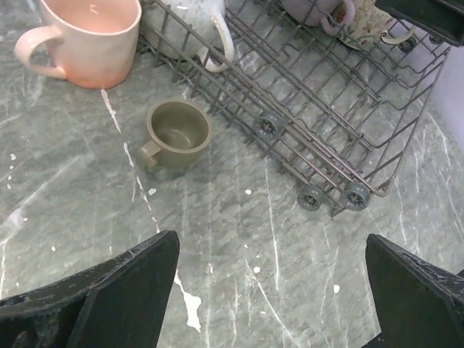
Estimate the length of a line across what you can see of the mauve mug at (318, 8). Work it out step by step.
True size ≈ 11.6 cm
Edge pixels: (284, 8), (354, 8)
Apparent size = 354 − 284 = 70 px
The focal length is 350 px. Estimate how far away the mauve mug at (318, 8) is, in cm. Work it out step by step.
Depth = focal length × true size / apparent size = 350 × 11.6 / 70 = 58.0 cm
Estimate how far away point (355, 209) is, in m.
0.390
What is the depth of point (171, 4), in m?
0.370
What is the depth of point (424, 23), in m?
0.297
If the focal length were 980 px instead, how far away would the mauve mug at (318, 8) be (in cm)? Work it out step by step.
Depth = focal length × true size / apparent size = 980 × 11.6 / 70 = 162.4 cm
